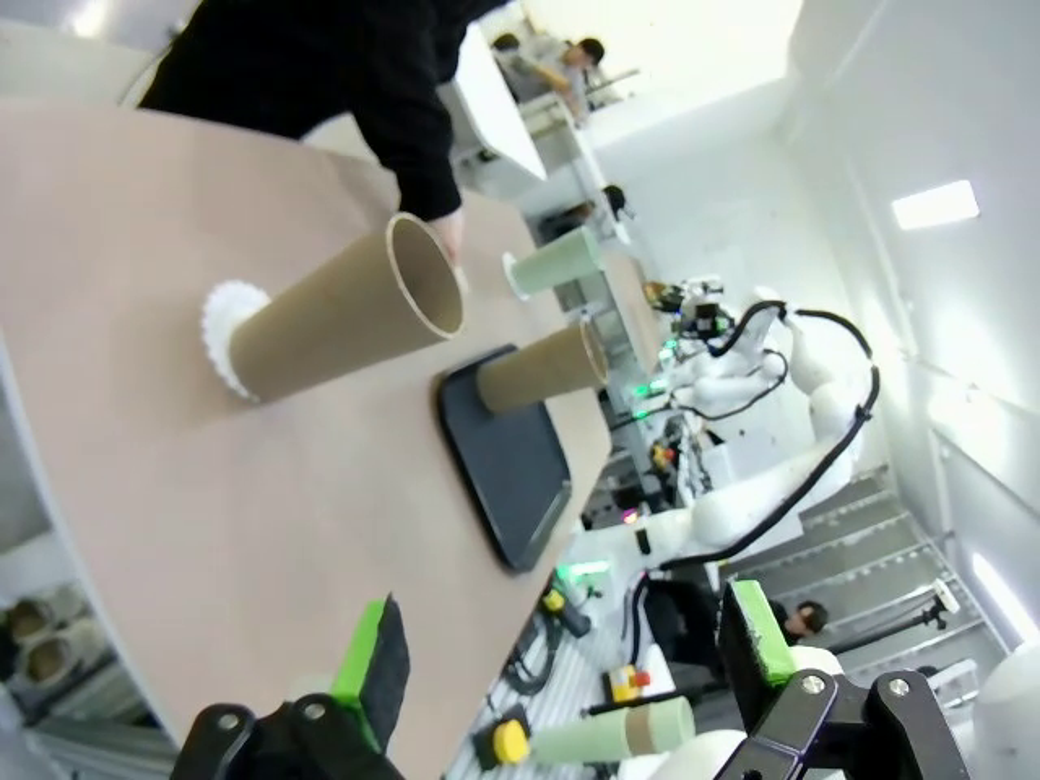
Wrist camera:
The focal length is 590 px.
In the camera's frame, with x right, y down, z forward, what is the (x, y, z) position of the brown side cup in inches?
=> (-4.3, -1.5, 14.0)
